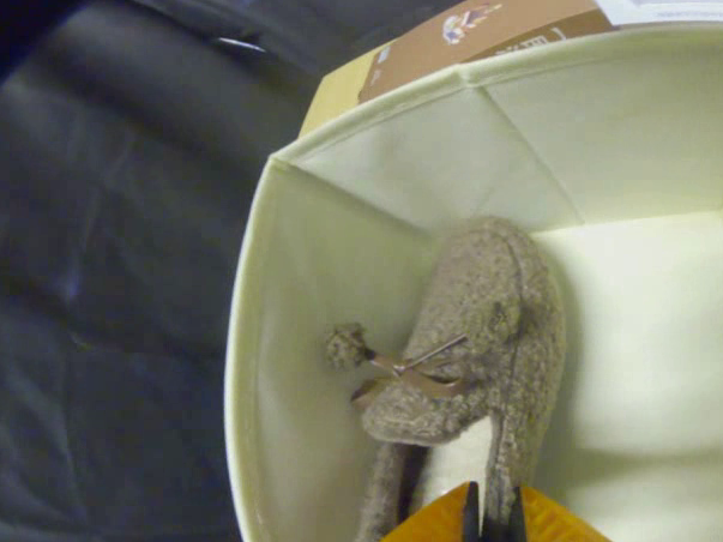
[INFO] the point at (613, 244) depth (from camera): 20.5 cm
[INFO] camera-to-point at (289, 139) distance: 77.5 cm
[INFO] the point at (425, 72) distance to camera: 34.7 cm
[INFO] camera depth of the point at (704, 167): 12.7 cm
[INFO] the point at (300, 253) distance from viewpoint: 18.6 cm
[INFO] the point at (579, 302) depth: 21.0 cm
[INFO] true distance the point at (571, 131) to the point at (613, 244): 11.3 cm
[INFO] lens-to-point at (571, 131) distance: 13.2 cm
